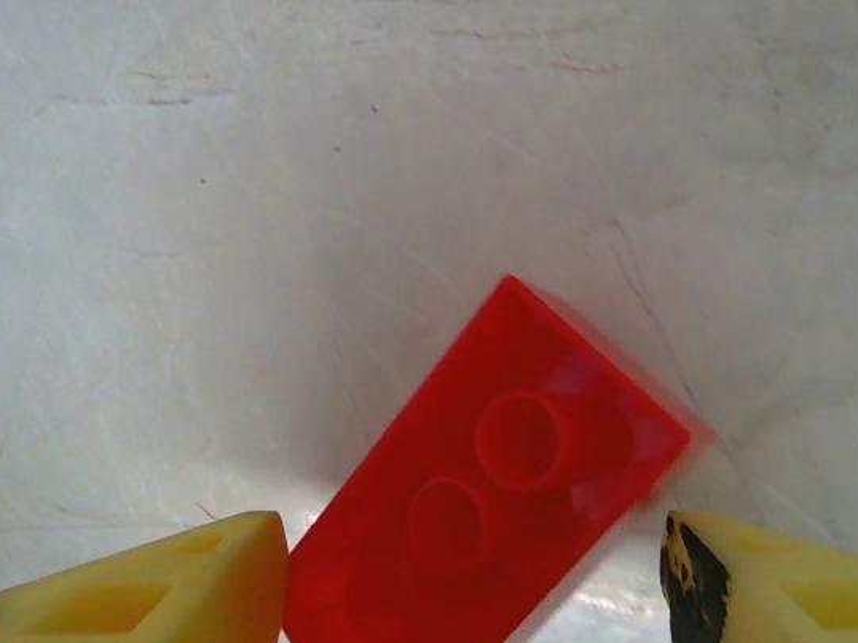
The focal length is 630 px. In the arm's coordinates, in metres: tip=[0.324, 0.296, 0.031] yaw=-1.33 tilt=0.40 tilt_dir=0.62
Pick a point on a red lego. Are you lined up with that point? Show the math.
Red lego: at (528, 441)
Where the gripper would land: (473, 544)
Error right in the image ~ 0.008 m
Error up in the image ~ 0.017 m
Image right, in the arm's axes = (cos(yaw), sin(yaw)) = (cos(-1.33), sin(-1.33)) = (0.238, -0.971)
Image up, in the arm's axes = (-sin(yaw), cos(yaw)) = (0.971, 0.238)
Move = error right * image right + error up * image up = 0.008 * (0.238, -0.971) + 0.017 * (0.971, 0.238) = (0.018, -0.004) m
Goal = tip + move = (0.324, 0.296) + (0.018, -0.004) = (0.342, 0.292) m
Length of the move = sqrt(0.018**2 + (-0.004)**2) = 0.018 m
Lined up (within 0.02 m)? 0.018 < 0.02, so yes
